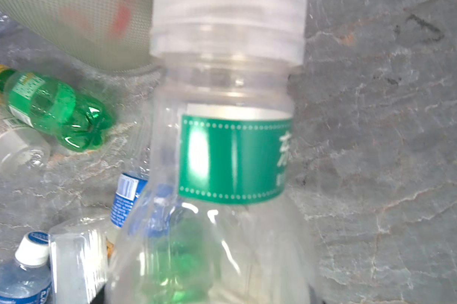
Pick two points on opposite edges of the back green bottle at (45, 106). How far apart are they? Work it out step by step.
Real size ≈ 5.7 cm
Endpoints: (35, 128), (59, 80)
Size in pixels = √((59 − 35)² + (128 − 80)²) = 54 px
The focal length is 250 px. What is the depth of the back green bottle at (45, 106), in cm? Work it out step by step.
Depth = focal length × real size / size in pixels = 250 × 5.7 / 54 = 26.4 cm
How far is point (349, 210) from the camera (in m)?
0.26
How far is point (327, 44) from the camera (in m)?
0.29
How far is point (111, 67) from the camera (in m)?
0.29
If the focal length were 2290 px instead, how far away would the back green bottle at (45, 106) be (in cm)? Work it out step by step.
Depth = focal length × real size / size in pixels = 2290 × 5.7 / 54 = 241.7 cm
